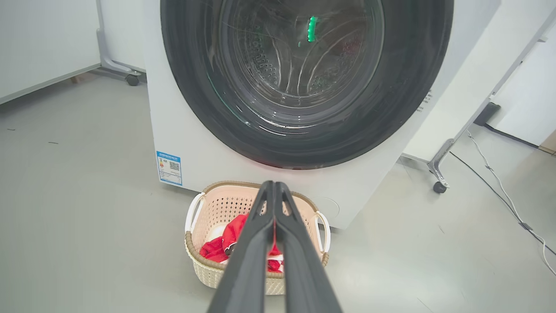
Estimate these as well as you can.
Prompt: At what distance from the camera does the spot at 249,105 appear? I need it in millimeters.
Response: ~437 mm

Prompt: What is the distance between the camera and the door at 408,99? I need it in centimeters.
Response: ~36.4 cm

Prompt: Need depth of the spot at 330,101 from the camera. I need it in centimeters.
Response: ~43.2 cm

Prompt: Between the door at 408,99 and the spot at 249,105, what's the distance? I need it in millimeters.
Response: ~292 mm

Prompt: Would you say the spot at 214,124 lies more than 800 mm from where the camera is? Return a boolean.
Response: False

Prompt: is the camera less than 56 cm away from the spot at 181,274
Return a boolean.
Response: True

